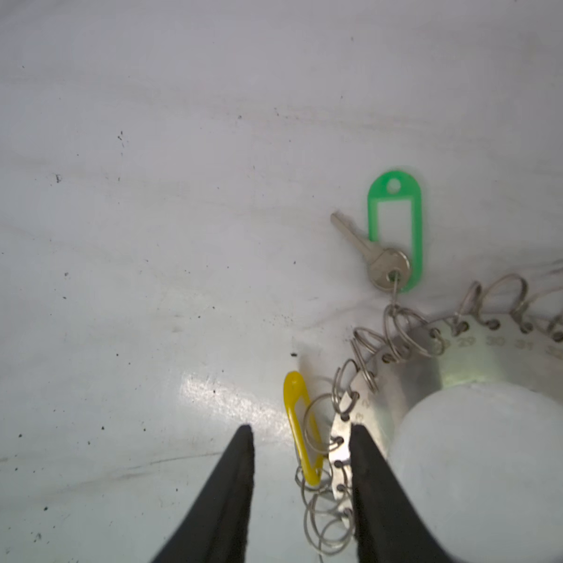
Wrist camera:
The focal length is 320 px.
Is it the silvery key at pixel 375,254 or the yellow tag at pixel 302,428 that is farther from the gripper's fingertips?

the silvery key

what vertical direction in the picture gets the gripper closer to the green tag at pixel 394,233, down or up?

up

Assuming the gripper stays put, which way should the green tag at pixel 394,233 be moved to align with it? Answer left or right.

left

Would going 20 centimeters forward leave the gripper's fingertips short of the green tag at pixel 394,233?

no

